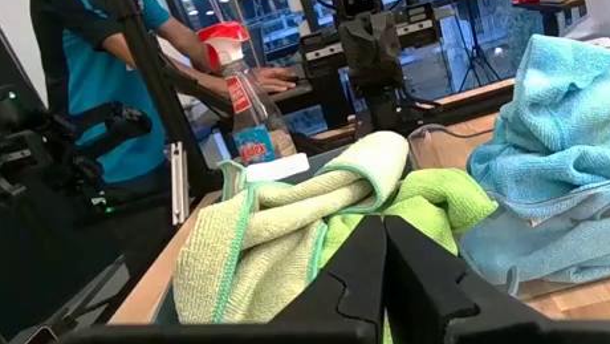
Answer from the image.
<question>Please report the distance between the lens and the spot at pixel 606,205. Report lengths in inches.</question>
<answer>10.9 in, roughly.</answer>
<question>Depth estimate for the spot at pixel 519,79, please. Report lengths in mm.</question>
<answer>It's 341 mm away.</answer>
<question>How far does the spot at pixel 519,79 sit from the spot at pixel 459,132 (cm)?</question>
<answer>Around 34.9 cm, point to point.</answer>
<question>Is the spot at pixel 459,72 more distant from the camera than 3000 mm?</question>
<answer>yep</answer>
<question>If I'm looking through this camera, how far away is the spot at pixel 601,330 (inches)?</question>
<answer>Approximately 1.3 in.</answer>
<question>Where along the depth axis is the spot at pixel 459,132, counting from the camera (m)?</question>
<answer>About 0.682 m from the camera.</answer>
